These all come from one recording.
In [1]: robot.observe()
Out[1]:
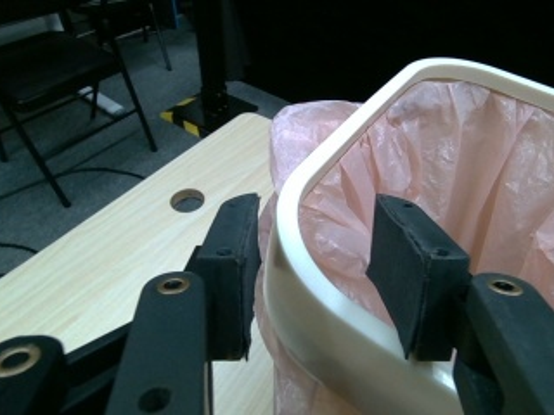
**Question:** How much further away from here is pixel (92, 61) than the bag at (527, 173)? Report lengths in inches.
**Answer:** 44.5 inches

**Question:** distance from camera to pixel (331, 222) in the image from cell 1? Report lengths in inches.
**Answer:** 4.5 inches

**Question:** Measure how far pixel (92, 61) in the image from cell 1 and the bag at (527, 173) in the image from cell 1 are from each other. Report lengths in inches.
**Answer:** 57.3 inches

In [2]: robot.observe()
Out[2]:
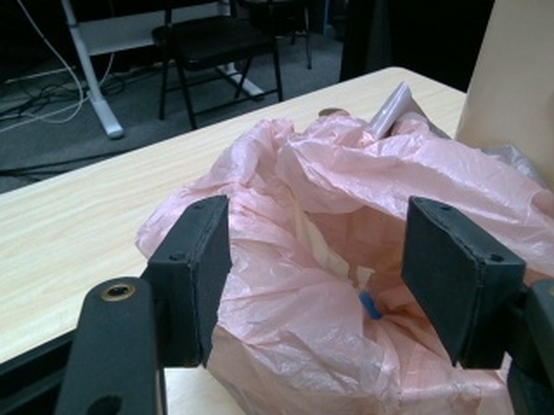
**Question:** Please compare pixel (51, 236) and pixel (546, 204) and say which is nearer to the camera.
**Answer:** pixel (546, 204)

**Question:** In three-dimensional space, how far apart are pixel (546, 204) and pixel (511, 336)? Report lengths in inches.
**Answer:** 3.9 inches

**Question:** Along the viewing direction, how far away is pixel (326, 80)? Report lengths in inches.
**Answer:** 84.8 inches

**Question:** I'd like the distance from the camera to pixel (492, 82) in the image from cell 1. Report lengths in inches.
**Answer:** 7.4 inches

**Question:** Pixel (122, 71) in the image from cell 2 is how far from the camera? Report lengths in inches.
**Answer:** 86.2 inches

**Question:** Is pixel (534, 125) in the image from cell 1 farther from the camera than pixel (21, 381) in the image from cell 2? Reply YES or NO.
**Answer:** YES

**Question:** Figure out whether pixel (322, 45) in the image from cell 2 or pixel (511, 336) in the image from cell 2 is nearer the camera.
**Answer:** pixel (511, 336) in the image from cell 2

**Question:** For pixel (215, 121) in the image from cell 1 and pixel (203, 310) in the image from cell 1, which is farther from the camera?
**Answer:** pixel (215, 121) in the image from cell 1

